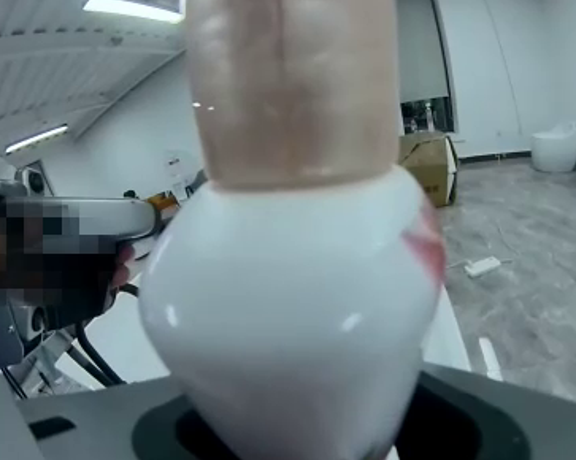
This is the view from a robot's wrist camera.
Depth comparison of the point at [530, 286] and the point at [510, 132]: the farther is the point at [510, 132].
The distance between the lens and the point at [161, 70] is 365 centimetres.
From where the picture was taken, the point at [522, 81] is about 197 centimetres away.
